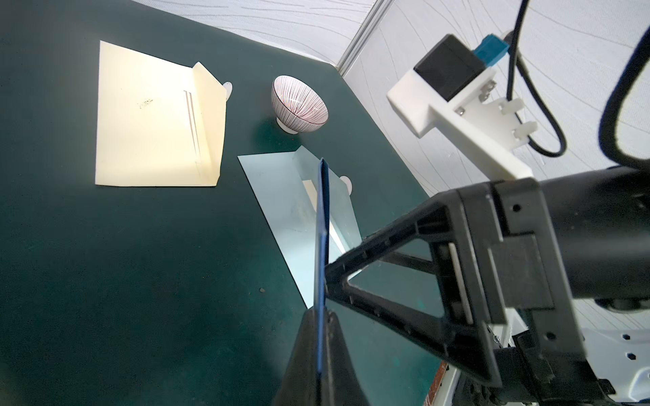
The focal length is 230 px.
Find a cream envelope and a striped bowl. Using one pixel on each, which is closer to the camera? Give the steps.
Cream envelope: pixel (161, 102), depth ≈ 30.5 cm
Striped bowl: pixel (299, 106), depth ≈ 44.6 cm
Depths: 30.5 < 44.6
Closer to the camera: cream envelope
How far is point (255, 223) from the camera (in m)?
0.289
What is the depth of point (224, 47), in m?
0.459
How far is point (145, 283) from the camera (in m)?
0.199
